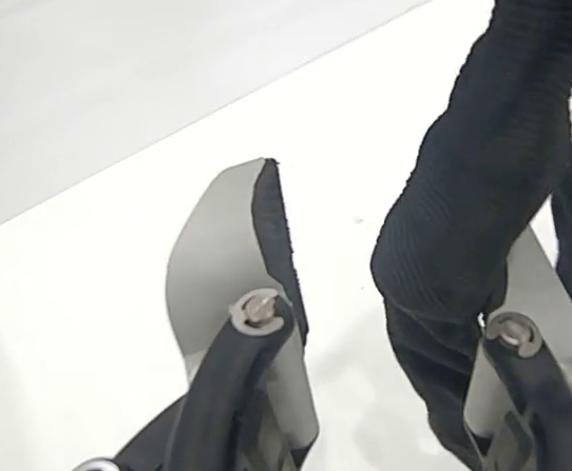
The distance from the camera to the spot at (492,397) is 8.3 centimetres.
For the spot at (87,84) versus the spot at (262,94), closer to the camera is the spot at (262,94).
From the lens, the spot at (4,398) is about 35.2 centimetres away.
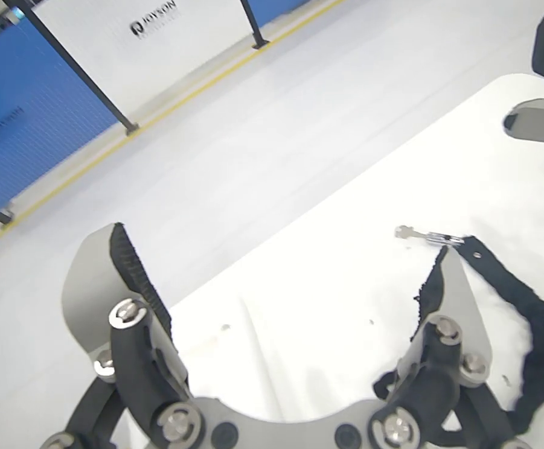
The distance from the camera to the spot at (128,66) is 238.0 centimetres.
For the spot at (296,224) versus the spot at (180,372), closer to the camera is the spot at (180,372).
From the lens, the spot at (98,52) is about 223.4 centimetres away.
